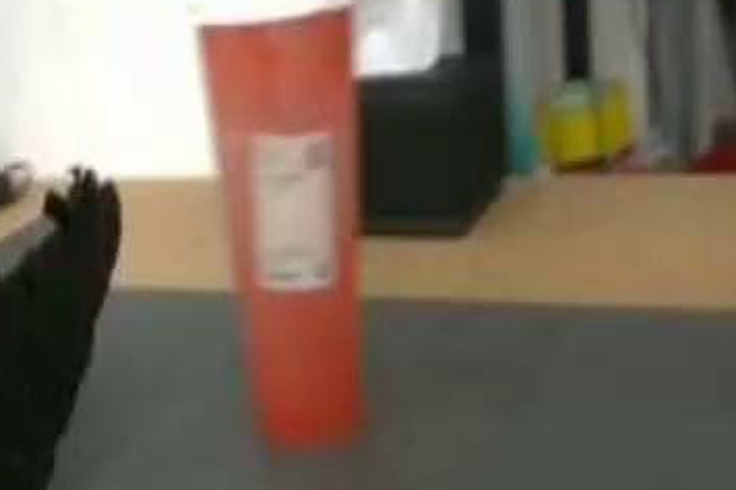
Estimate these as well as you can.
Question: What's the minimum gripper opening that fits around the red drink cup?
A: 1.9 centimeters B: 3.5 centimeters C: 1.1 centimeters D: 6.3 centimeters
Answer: D

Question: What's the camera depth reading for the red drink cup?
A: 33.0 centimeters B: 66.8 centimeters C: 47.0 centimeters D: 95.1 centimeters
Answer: C

